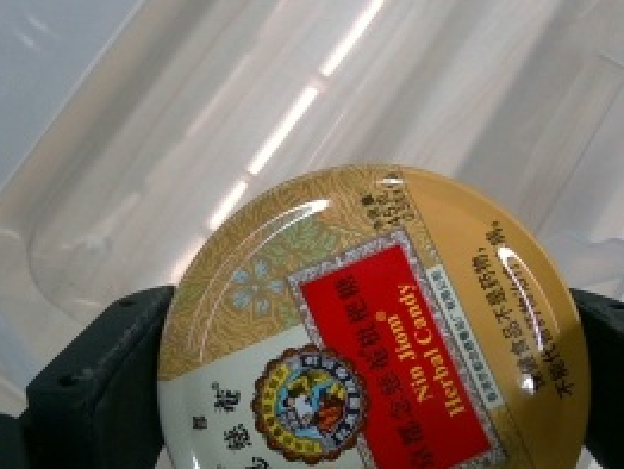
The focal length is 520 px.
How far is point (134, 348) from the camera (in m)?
0.076
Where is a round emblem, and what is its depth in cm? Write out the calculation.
Pixel: (310, 403)
Edges: (256, 418), (363, 391)
Span in the image = sqrt((363 - 256)**2 + (418 - 391)**2) = 110 px
Real span ~ 1.6 cm
Distance from the camera = focal length * real span / span in the image = 520 * 1.6 / 110 = 7.6 cm
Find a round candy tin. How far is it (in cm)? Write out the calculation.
Pixel: (372, 386)
Edges: (160, 366), (587, 366)
Span in the image = 587 - 160 = 427 px
Real span ~ 6.6 cm
Distance from the camera = focal length * real span / span in the image = 520 * 6.6 / 427 = 8.0 cm
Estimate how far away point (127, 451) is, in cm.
7.3
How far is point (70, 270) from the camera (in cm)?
20.5
